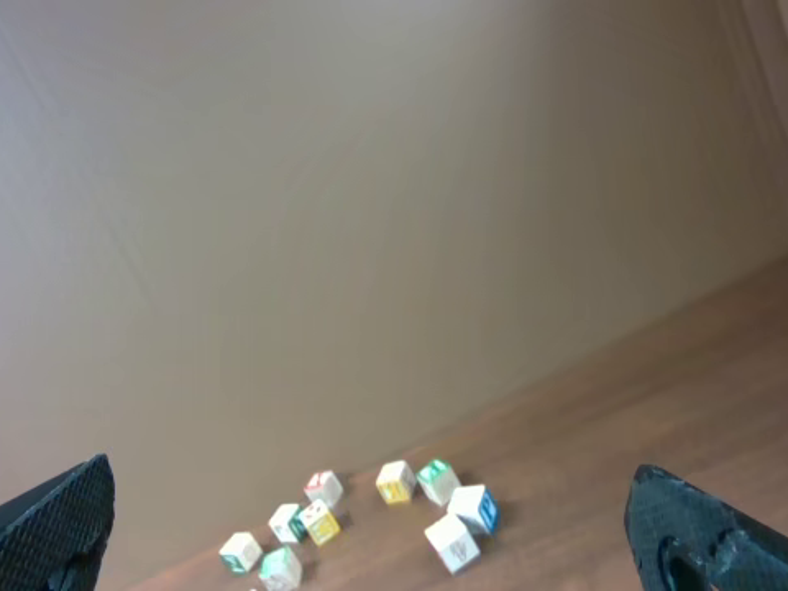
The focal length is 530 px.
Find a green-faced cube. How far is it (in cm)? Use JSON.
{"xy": [439, 481], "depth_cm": 52.7}
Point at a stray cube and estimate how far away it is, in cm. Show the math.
Location: (396, 481)
Edge pixels: (395, 462), (395, 503)
Span in the image = 503 − 462 = 41 px
Real span ≈ 4.3 cm
Distance from the camera = focal length × real span / span in the image = 530 × 4.3 / 41 = 55.6 cm
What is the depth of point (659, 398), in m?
0.518
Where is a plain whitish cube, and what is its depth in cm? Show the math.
Location: (471, 506)
Edge pixels: (464, 523), (489, 493)
Span in the image = √((489 − 464)² + (523 − 493)²) = 39 px
Real span ≈ 3.4 cm
Distance from the camera = focal length × real span / span in the image = 530 × 3.4 / 39 = 46.2 cm
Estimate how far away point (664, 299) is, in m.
0.649
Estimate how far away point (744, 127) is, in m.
0.614
